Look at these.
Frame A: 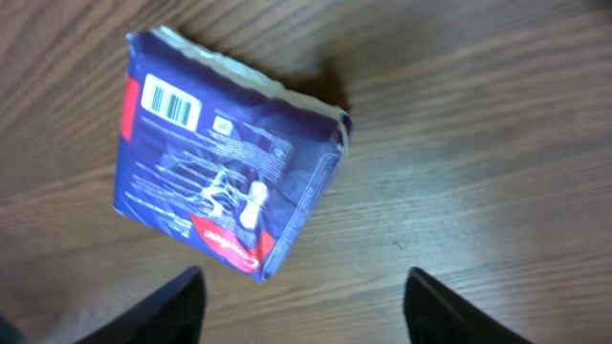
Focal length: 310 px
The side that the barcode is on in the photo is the left.
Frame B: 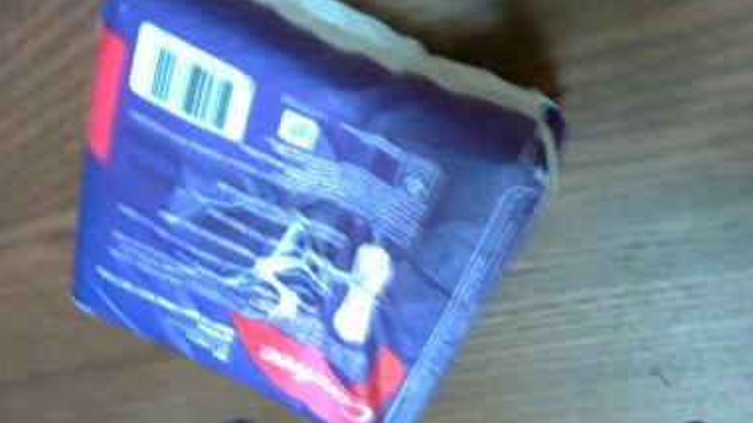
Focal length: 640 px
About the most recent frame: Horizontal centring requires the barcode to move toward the right.
